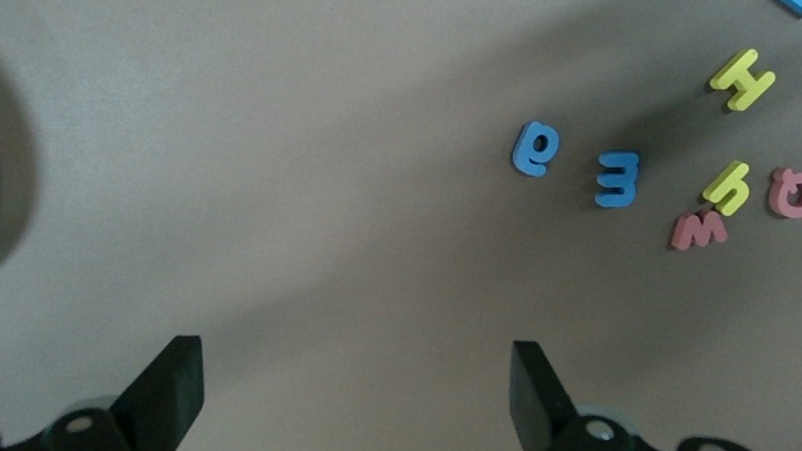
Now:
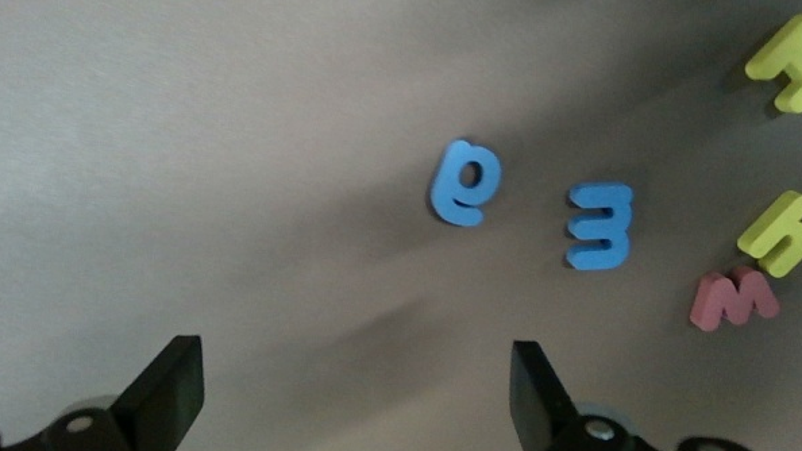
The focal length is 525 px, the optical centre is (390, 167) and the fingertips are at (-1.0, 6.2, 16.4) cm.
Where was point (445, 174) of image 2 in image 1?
[523, 142]
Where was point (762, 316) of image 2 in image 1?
[717, 241]
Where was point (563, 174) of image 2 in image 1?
[596, 145]
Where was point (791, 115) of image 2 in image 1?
[737, 112]
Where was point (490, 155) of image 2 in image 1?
[553, 132]
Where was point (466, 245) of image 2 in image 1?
[533, 187]
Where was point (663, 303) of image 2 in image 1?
[654, 231]
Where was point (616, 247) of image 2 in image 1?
[626, 193]
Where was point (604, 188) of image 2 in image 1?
[621, 154]
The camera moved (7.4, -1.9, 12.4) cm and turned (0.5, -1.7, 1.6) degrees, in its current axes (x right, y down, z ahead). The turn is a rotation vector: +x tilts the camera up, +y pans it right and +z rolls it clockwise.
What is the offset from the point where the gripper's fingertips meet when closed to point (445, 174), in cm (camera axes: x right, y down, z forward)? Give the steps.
Match in image 1: (523, 142)
Lens distortion: small
Without the rotation = (523, 142) rotated by (-0.5, 1.7, -1.6) degrees = (539, 142)
Parallax in x = 539 − 445 = 94 px
Pixels from centre = 539 − 390 = 149 px
Depth = (focal length × move right − pixels from centre × move ahead) ÷ parallax = (525 × 7.4 − 149 × 12.4) ÷ 94 = (3885 − 1847.6) ÷ 94 = 2037.4 ÷ 94 = 21.7 cm
Right of the camera = (x − centre x) × depth ÷ focal length = (445 − 390) × 21.7 ÷ 525 = 2.3 cm
Down from the camera = (y − centre y) × depth ÷ focal length = (174 − 167) × 21.7 ÷ 525 = 0.3 cm
Offset = (right, down, depth) − fingertips = (2.3, 0.3, 21.7) − (-1.0, 6.2, 16.4) = (3.3, -5.9, 5.3) cm
Between the fingers? no
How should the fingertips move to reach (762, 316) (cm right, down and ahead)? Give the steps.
Match in image 1: (717, 241)
Lens distortion: small
Without the rotation = (717, 241) rotated by (-0.5, 1.7, -1.6) degrees = (742, 238)
Parallax in y = 238 − 316 = -78 px
Pixels from centre = 238 − 167 = 71 px
Depth = (focal length × move down − pixels from centre × move ahead) ÷ parallax = (525 × (-1.9) − 71 × 12.4) ÷ (-78) = (-997.5 − 880.4) ÷ (-78) = -1877.9 ÷ (-78) = 24.1 cm
Right of the camera ≈ 17.3 cm
Down from the camera ≈ 6.9 cm
Offset = (right, down, depth) − fingertips = (17.3, 6.9, 24.1) − (-1.0, 6.2, 16.4) = (18.3, 0.7, 7.7) cm
Between the fingers? no
